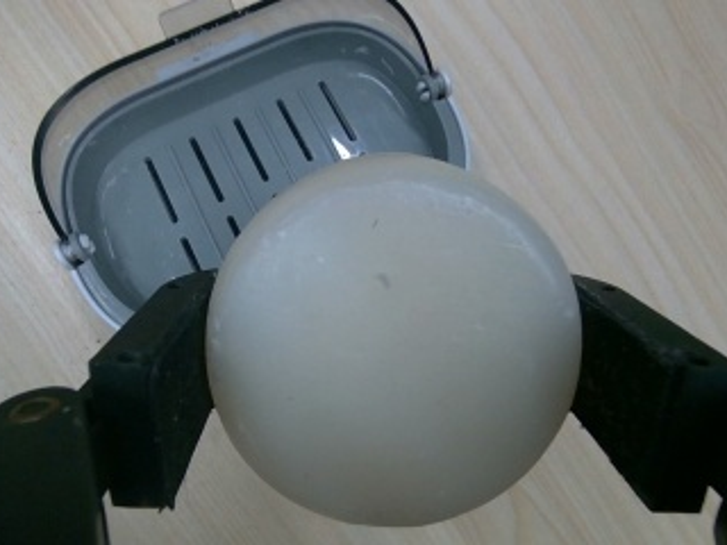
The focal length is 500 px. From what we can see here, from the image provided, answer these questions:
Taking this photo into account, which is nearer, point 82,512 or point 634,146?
point 82,512

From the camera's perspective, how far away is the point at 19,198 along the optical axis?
0.182 meters

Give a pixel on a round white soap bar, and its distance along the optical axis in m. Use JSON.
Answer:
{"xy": [394, 341], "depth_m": 0.076}

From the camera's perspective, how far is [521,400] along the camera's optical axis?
80 millimetres

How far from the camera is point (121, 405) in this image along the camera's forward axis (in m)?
0.064

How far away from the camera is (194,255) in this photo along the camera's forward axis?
0.518 feet

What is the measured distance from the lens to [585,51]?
8.90 inches

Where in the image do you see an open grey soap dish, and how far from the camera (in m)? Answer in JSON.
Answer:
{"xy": [235, 171], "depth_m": 0.164}

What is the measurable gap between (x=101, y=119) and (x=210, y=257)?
55 mm

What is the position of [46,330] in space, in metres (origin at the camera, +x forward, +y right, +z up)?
(0.183, -0.122, -0.022)

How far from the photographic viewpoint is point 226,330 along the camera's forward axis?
0.260 ft

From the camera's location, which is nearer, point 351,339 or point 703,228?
point 351,339

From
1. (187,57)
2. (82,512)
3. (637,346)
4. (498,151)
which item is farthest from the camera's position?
(498,151)

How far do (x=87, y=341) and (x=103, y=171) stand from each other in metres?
0.070

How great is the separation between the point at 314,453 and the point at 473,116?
0.176 meters

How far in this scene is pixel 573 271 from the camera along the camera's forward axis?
22.5 centimetres

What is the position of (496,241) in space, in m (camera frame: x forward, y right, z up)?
(0.077, 0.020, 0.005)

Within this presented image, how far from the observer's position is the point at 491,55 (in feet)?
0.715
